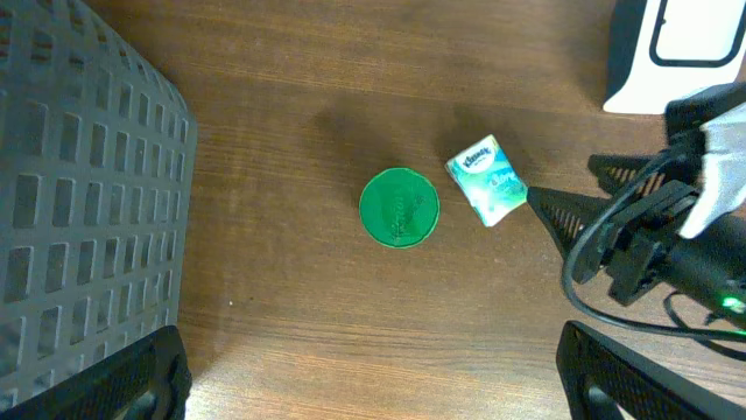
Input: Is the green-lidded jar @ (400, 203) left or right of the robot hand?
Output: Right for the green-lidded jar @ (400, 203).
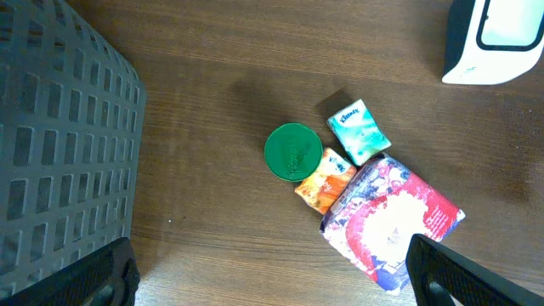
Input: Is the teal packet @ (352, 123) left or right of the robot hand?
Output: Right for the teal packet @ (352, 123).
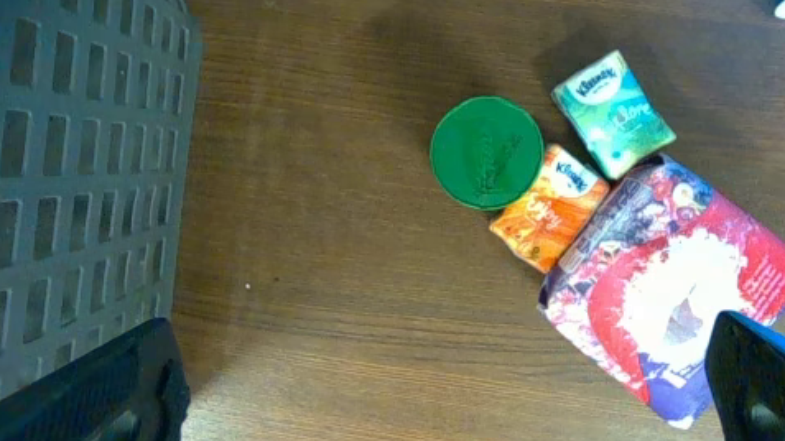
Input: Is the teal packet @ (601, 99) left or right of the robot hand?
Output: Right for the teal packet @ (601, 99).
